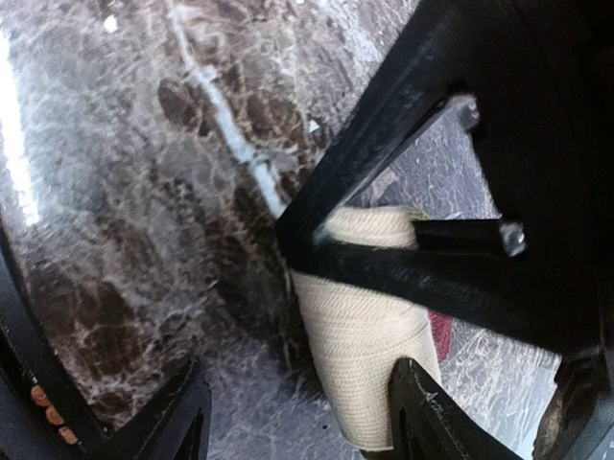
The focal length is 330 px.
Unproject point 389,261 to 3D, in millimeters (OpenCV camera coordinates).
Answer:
(20, 7, 71)

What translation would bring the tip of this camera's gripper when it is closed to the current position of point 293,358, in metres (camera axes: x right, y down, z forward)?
(-0.002, -0.005, 0.019)

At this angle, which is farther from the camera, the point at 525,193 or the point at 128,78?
the point at 128,78

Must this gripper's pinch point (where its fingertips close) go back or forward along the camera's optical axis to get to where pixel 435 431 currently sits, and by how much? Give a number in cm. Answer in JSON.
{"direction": "back", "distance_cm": 2.7}

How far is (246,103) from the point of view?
0.304 feet

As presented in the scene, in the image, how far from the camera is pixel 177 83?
8.1cm

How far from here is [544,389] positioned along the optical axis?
1.264ft

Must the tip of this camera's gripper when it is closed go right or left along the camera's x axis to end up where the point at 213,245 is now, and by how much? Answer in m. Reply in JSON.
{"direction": "left", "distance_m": 0.025}

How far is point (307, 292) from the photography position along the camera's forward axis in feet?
0.301

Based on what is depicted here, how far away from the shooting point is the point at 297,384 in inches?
4.54

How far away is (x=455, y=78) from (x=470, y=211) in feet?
0.464

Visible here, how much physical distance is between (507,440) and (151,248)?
0.489m

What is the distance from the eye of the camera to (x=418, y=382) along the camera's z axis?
8.1cm

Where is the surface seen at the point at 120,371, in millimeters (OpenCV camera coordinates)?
(-52, 42, 81)

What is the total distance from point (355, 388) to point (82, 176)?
0.317ft

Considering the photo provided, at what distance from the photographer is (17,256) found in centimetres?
6.4

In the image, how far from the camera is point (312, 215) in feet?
0.263

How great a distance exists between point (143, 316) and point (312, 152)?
0.241ft

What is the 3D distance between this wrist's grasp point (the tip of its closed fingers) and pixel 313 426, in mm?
44

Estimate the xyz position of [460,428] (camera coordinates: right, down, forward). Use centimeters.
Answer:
(3.8, 4.7, 6.1)

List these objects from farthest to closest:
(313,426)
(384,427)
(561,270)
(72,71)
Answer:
(313,426)
(384,427)
(72,71)
(561,270)

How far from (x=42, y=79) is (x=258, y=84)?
6.4cm

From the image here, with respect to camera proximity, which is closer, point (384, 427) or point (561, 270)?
point (561, 270)

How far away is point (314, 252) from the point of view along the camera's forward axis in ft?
0.275

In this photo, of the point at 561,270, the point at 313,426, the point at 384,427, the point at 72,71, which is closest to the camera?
the point at 561,270

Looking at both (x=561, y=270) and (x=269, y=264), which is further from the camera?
(x=269, y=264)

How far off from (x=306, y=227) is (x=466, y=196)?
11.8cm
